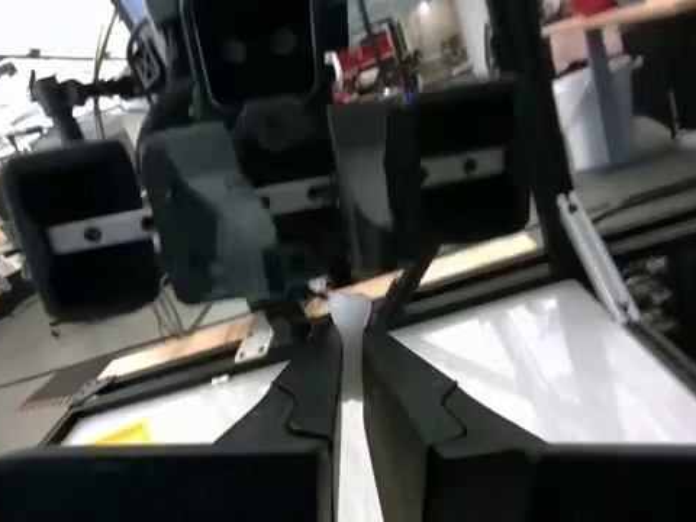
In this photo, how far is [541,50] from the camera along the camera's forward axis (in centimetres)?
49.0

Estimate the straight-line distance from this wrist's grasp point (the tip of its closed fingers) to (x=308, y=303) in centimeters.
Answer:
54.9

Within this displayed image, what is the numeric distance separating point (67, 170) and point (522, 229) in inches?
6.80

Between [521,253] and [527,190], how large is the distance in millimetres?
512

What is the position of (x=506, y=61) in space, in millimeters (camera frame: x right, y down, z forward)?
(161, -204, 495)

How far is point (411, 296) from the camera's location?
23.79 inches

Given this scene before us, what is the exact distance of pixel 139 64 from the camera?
423 millimetres

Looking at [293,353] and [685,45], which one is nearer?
[293,353]

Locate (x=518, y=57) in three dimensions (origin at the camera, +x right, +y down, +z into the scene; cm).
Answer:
(17.1, -20.6, 49.0)

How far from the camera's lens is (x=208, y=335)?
0.780 metres

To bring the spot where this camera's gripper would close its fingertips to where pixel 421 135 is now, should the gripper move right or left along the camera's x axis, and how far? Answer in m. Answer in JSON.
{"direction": "right", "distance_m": 0.026}

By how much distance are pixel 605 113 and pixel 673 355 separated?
10.047 feet

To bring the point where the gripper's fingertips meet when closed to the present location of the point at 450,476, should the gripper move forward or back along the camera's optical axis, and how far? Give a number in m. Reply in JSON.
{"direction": "back", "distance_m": 0.055}

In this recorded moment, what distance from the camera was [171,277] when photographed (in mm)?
154

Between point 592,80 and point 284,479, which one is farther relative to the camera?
point 592,80

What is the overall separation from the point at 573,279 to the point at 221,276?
20.57 inches

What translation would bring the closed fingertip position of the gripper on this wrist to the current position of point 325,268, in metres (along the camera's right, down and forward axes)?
(-0.010, -0.017, 0.081)

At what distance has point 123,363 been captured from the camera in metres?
0.796

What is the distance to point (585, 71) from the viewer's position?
2.960m

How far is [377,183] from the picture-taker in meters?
0.158

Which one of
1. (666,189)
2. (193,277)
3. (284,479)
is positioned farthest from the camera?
(666,189)

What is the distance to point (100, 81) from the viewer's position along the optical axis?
97.5 cm

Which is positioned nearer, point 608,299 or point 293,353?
point 608,299

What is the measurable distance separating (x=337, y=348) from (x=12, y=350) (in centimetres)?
527.4

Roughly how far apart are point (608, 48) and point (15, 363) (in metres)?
5.130

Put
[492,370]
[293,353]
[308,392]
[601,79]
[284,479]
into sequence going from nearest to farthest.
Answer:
[284,479] < [308,392] < [492,370] < [293,353] < [601,79]

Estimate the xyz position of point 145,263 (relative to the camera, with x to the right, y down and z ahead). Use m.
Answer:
(-0.078, 0.001, 0.174)
